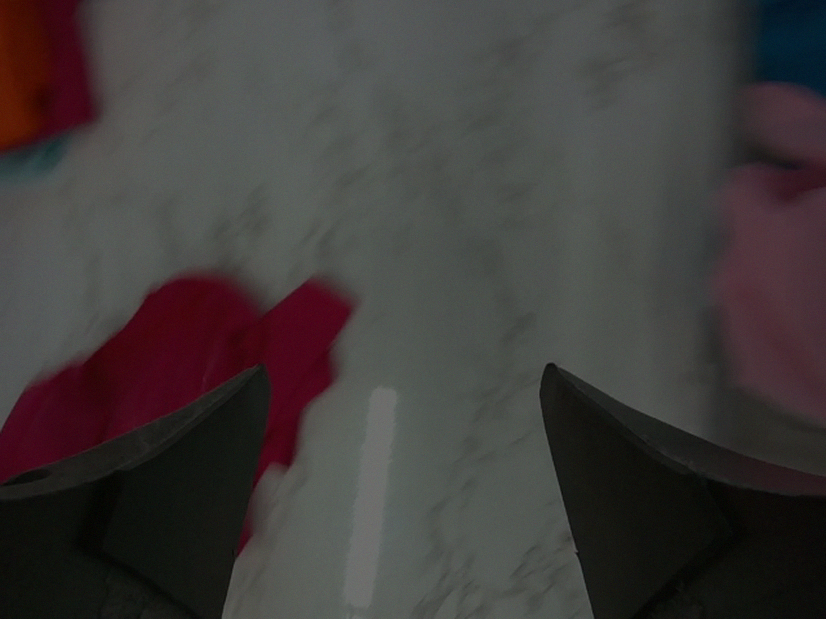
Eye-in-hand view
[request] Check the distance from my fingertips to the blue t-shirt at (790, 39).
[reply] About 14.5 inches.
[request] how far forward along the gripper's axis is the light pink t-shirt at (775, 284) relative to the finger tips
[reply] About 4.0 inches.
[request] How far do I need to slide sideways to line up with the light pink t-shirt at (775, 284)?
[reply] 7.7 inches to the right.
